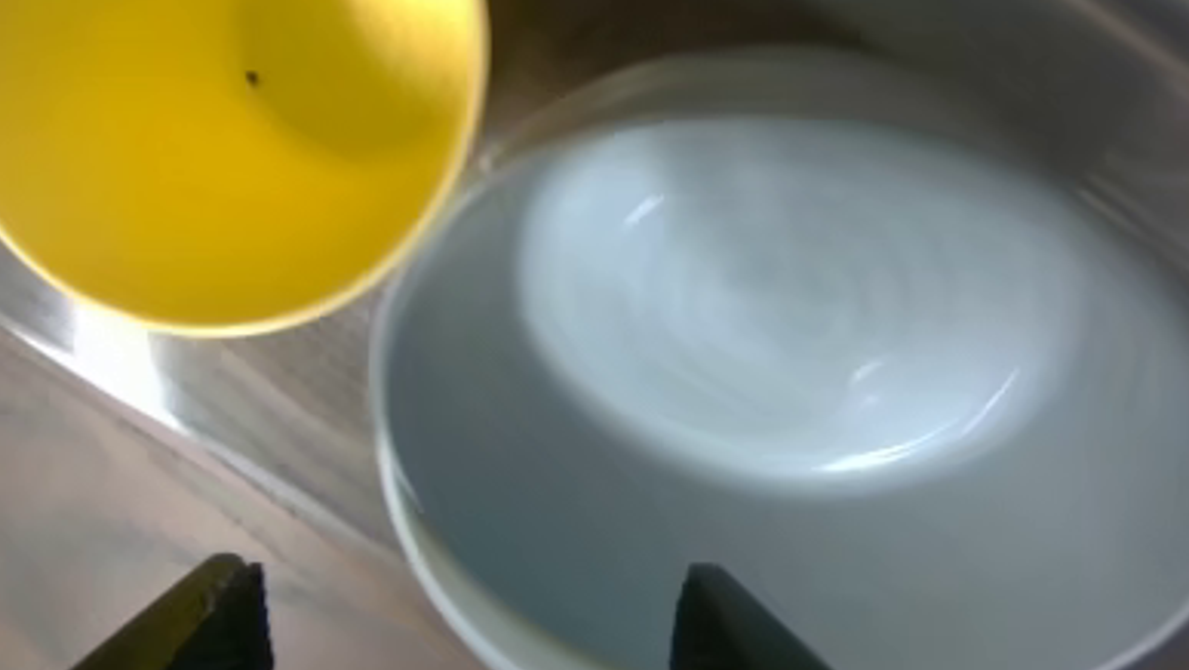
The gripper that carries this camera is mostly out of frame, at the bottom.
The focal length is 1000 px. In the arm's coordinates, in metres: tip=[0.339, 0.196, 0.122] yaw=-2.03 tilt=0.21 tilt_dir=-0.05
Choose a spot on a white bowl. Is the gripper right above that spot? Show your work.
White bowl: pixel (778, 351)
Spot straight below the gripper: (511, 307)
Gap right in the image ≈ 0.059 m
Gap up in the image ≈ -0.010 m
Image right, in the arm's axes = (cos(yaw), sin(yaw)) = (cos(-2.03), sin(-2.03)) = (-0.443, -0.896)
Image up, in the arm's axes = (-sin(yaw), cos(yaw)) = (0.896, -0.443)
Move = gap right · image right + gap up · image up = 0.059 · (-0.443, -0.896) + (-0.010) · (0.896, -0.443) = (-0.035, -0.048) m
Target = tip + move = (0.339, 0.196) + (-0.035, -0.048) = (0.304, 0.148) m
Distance to move = √((-0.035)² + (-0.048)²) = 0.059 m
Lined up (within 0.02 m)? 0.059 ≥ 0.02, so no
